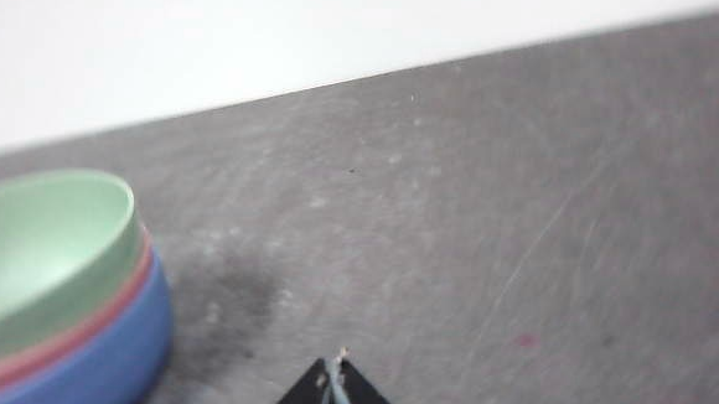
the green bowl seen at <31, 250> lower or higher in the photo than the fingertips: Higher
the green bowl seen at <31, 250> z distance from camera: 36.5 cm
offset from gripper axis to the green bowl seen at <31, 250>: Left: 19.5 cm, then down: 5.1 cm
